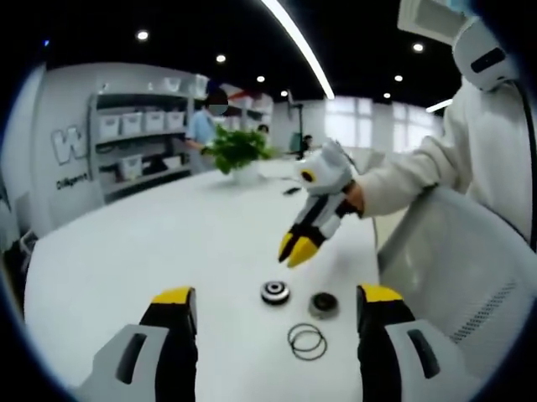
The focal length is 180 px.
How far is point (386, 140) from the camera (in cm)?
372.4
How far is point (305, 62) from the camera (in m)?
3.09
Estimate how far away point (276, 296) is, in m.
0.23
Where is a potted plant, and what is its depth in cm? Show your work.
Pixel: (239, 151)
Endpoints: (224, 174), (250, 130)
Apparent size = √((250 - 224)² + (174 - 130)²) = 51 px
Physical size ≈ 25.6 cm
Distance = focal length · physical size / apparent size = 180 · 25.6 / 51 = 90.4 cm
